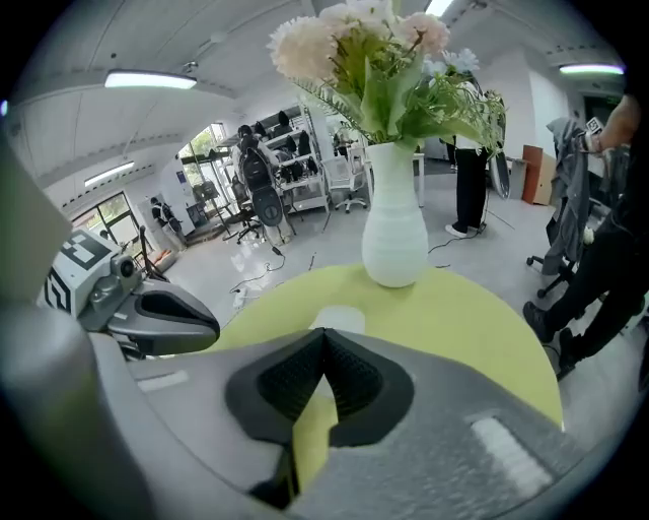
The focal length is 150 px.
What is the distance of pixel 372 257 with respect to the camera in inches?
8.48

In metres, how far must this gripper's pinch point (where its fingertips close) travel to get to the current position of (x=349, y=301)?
0.14

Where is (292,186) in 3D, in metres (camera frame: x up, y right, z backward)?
(1.093, -0.493, -2.273)

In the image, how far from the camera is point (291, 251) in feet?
5.98

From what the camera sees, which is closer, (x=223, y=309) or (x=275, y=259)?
(x=223, y=309)

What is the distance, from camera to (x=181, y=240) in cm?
362.0

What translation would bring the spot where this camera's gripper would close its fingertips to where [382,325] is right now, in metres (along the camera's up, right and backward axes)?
(-0.039, 0.085, -0.079)

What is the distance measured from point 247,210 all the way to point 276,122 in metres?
1.66

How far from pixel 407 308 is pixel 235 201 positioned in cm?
335.6

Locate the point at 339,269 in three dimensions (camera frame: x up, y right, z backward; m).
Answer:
(-0.027, 0.030, -0.300)

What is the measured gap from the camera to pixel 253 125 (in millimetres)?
1962

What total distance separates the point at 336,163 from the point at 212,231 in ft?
11.84

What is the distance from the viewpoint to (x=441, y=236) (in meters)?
1.34

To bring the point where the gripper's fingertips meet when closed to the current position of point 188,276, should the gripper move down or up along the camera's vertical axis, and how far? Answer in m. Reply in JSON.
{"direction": "down", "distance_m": 0.305}

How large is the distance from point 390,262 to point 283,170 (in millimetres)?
2607

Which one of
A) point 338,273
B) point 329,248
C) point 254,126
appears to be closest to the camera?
point 338,273

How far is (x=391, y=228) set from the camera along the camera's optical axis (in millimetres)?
179

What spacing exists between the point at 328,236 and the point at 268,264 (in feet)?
2.64

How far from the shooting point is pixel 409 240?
0.580ft

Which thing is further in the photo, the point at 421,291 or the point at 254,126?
the point at 254,126

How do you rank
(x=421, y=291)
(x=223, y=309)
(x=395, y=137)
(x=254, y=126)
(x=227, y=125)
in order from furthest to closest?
(x=227, y=125) > (x=254, y=126) > (x=223, y=309) > (x=421, y=291) > (x=395, y=137)

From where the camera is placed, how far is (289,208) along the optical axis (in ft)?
7.88

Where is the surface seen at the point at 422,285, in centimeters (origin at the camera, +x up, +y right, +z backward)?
(-4.8, 15.6, -21.7)

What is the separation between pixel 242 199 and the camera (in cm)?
254.0

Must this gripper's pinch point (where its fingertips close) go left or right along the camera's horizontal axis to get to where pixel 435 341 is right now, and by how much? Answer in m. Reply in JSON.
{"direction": "right", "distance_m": 0.140}

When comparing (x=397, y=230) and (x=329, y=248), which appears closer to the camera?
(x=397, y=230)

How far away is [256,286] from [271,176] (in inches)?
48.81
